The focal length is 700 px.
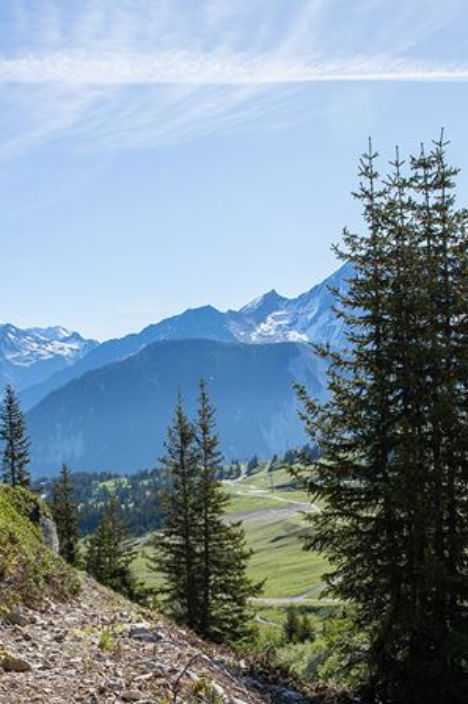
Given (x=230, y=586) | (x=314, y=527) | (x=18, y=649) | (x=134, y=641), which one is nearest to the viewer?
(x=18, y=649)

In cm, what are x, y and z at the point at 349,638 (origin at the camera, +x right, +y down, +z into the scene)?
(343, 864, 2054)

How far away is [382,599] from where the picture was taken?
62.0 feet

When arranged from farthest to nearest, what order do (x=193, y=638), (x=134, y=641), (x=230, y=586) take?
1. (x=230, y=586)
2. (x=193, y=638)
3. (x=134, y=641)

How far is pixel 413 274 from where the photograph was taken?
64.3ft

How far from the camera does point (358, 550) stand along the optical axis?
18.7 meters

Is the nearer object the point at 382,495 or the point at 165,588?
the point at 382,495

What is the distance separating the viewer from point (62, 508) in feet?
190

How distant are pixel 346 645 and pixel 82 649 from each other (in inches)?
486

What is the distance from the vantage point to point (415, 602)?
17.9m

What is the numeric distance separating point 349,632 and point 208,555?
1641 cm

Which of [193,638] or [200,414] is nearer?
[193,638]

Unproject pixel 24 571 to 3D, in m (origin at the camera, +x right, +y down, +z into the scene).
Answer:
(-4.21, 4.44, 13.42)

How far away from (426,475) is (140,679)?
10470 mm

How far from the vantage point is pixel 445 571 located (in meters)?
17.4

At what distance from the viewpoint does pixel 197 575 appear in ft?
116

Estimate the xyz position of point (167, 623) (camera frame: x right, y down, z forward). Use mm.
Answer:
(-1591, 6519, 16086)

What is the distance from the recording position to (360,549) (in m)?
18.7

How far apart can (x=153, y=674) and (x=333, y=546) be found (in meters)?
10.0

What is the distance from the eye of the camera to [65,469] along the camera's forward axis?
5968 cm

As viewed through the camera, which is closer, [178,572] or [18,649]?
[18,649]

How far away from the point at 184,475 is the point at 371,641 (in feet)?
64.9

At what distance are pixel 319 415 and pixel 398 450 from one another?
2.56 meters
